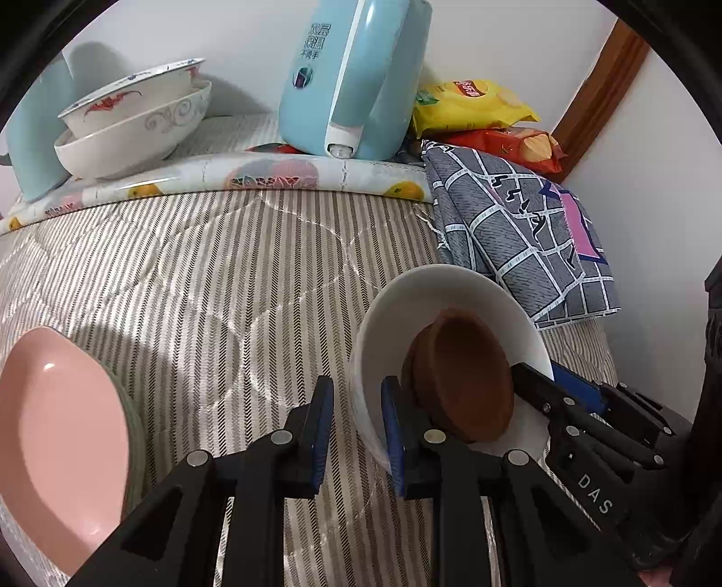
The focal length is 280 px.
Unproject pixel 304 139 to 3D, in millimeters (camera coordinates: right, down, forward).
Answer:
(-52, -172, 232)

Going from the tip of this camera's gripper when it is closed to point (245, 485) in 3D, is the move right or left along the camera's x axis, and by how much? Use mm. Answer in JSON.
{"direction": "left", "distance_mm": 28}

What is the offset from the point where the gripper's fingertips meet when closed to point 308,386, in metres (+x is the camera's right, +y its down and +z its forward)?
(-0.028, 0.008, 0.027)

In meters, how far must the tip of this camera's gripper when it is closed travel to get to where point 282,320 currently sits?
0.071

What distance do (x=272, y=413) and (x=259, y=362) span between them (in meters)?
0.032

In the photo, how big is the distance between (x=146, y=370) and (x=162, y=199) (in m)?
0.159

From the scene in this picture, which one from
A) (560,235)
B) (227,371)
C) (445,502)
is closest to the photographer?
(445,502)

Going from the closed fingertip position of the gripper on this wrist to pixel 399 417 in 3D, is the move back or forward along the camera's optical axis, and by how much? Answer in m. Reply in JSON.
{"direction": "back", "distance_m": 0.042}

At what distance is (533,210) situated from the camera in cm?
23.5

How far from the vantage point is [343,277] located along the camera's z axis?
19.9cm

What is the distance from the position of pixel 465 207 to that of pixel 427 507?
0.219m

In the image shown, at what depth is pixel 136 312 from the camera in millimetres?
148

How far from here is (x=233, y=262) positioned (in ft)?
0.602

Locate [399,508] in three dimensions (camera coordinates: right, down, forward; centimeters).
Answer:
(2.5, 11.6, 13.5)

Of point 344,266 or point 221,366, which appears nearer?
point 221,366

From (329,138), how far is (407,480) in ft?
0.859

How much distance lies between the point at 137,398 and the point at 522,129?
18.21 inches

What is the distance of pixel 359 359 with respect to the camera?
110mm

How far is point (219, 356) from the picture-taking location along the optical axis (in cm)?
15.2

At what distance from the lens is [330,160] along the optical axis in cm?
21.5

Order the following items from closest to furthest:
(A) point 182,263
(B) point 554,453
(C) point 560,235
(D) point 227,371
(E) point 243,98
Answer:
(B) point 554,453, (D) point 227,371, (A) point 182,263, (C) point 560,235, (E) point 243,98

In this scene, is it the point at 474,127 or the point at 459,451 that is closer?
the point at 459,451

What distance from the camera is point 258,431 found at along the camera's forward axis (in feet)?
0.456

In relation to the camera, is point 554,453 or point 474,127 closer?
point 554,453

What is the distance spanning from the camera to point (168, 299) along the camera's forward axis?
0.159m

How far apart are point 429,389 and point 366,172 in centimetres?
19.2

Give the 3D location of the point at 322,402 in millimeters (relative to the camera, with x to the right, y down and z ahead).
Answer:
(-12, 32, 96)
